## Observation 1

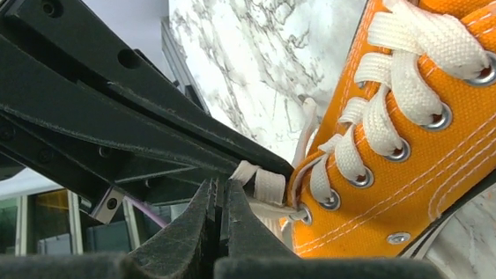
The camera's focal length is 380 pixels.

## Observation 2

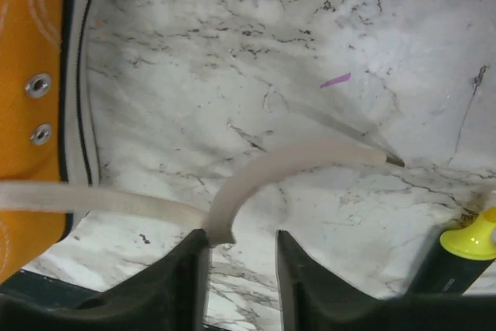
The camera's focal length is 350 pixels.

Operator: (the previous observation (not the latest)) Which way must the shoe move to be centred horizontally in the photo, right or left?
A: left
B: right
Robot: A
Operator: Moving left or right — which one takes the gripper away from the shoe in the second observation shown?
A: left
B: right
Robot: B
